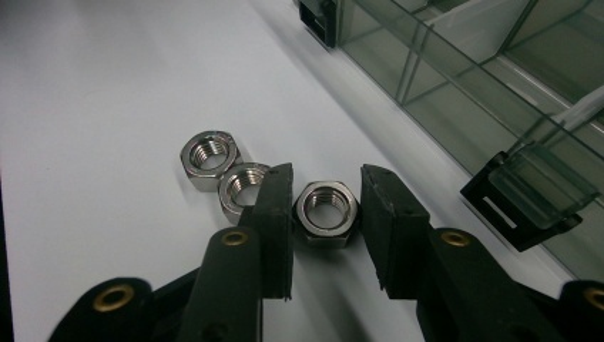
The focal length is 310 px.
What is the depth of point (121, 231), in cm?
11.5
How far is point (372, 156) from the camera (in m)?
0.127
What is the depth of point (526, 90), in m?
0.140
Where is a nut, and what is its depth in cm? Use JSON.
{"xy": [212, 143], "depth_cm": 12.3}
